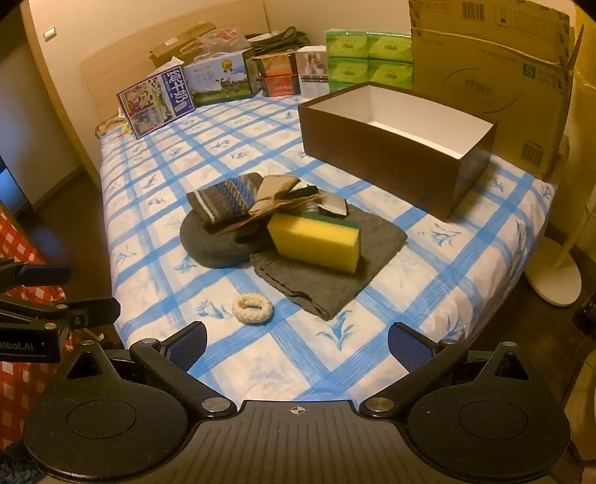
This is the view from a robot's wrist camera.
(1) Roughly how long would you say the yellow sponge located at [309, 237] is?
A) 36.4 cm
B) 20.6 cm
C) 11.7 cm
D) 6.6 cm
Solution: C
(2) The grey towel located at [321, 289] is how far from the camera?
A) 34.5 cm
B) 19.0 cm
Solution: A
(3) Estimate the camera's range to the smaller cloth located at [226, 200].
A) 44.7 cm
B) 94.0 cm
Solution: A
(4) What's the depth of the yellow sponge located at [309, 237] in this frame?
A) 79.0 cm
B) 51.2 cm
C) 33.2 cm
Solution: C
